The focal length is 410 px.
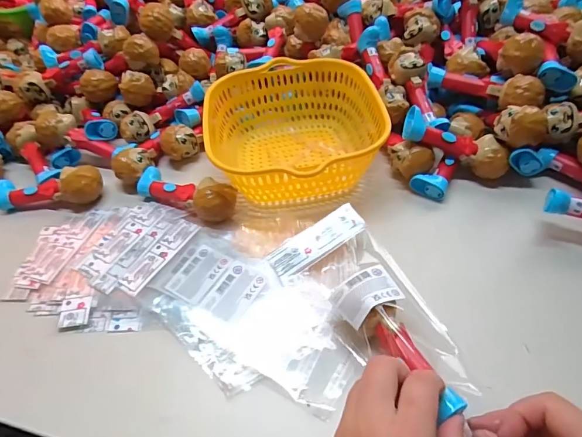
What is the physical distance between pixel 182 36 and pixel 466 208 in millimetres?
443

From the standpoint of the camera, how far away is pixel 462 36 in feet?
1.723

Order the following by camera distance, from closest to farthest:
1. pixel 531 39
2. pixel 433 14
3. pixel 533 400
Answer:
pixel 533 400 < pixel 531 39 < pixel 433 14

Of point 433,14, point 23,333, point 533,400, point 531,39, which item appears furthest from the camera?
point 433,14

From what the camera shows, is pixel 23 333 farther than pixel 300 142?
No

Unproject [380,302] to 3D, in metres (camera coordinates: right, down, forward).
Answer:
(0.071, 0.066, 0.322)

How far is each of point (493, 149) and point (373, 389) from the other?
12.15 inches

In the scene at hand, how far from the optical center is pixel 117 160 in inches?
19.14

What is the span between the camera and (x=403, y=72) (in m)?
0.489

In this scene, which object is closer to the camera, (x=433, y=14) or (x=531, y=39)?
(x=531, y=39)

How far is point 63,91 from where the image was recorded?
0.595 meters

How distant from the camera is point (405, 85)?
19.48 inches

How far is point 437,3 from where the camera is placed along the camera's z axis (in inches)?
19.82

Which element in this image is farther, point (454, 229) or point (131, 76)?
point (131, 76)

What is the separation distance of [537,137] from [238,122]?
344 millimetres

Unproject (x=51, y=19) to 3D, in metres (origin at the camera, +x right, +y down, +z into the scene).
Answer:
(-0.373, -0.310, 0.635)

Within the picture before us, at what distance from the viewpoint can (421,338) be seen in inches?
12.54

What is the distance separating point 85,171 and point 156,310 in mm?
204

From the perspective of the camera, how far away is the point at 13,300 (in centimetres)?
40.6

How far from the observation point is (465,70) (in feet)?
1.574

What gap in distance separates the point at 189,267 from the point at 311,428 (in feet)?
0.613

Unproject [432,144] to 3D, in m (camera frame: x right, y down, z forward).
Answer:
(0.155, -0.081, 0.446)

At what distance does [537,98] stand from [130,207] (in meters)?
0.468
